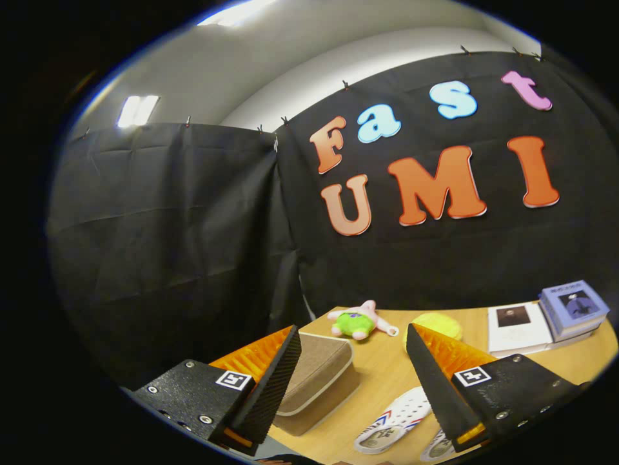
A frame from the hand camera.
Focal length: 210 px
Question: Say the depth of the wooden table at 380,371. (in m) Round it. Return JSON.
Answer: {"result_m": 0.40}

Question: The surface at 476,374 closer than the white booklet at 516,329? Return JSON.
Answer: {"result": true}

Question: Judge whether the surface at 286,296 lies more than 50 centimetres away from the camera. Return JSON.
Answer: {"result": true}

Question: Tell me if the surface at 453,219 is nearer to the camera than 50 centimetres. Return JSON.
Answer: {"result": false}

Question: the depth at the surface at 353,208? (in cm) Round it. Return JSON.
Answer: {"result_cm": 101}

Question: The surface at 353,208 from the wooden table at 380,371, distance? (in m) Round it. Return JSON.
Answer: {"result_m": 0.82}

